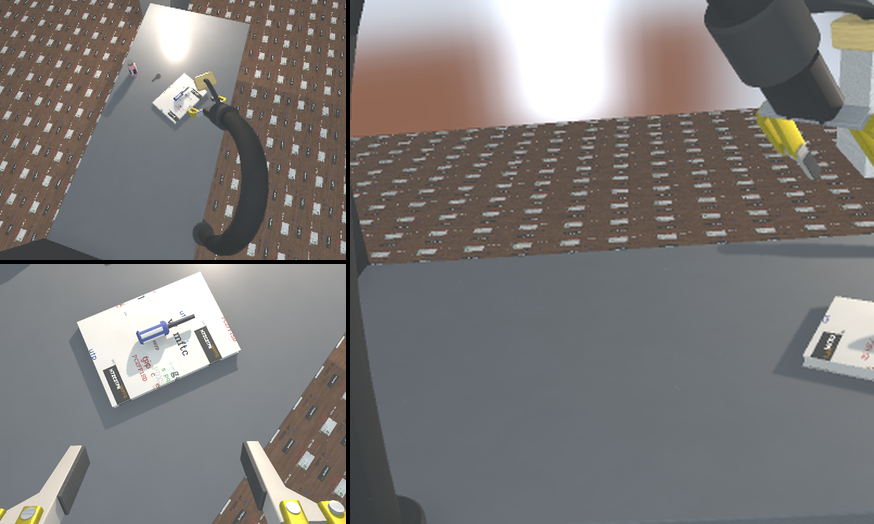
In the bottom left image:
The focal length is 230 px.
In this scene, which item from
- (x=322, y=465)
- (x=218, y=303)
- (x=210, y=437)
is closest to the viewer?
(x=210, y=437)

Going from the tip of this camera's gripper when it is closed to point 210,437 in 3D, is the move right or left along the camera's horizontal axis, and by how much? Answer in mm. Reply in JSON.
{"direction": "right", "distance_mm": 69}

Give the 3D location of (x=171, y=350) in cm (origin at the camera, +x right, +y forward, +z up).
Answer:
(-0.2, 38.6, 7.4)

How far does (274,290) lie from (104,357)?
0.34 meters

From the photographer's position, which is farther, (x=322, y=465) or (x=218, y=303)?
(x=322, y=465)

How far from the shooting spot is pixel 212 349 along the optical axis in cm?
38.8

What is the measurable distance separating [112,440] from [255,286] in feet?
1.25

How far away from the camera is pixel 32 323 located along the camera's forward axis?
1.331 ft

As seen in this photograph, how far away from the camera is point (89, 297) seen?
0.41m

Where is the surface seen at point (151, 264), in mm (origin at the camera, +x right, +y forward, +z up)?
(-40, 427, 245)

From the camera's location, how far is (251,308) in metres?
0.42

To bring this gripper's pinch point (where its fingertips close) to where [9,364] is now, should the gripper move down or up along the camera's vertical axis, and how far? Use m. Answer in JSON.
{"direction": "up", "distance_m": 0.082}

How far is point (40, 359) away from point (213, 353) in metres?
0.30

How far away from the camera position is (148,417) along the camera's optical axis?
38.3 centimetres

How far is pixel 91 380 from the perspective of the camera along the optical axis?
1.284 feet

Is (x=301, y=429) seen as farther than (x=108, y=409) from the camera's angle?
Yes

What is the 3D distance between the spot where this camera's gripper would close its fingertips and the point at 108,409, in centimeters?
28.7

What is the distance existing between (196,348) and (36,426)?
0.983 ft

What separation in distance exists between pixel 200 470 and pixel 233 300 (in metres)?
0.31

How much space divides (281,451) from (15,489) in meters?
1.14

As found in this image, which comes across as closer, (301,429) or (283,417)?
(283,417)

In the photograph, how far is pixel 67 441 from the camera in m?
0.38

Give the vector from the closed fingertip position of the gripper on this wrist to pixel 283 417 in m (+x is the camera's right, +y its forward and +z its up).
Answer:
(0.194, 0.269, -0.011)

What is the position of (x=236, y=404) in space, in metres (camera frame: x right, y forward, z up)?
(0.109, 0.389, -0.019)

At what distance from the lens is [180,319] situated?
378 mm

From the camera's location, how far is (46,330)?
404 millimetres

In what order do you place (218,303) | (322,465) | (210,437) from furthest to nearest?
(322,465) > (218,303) > (210,437)
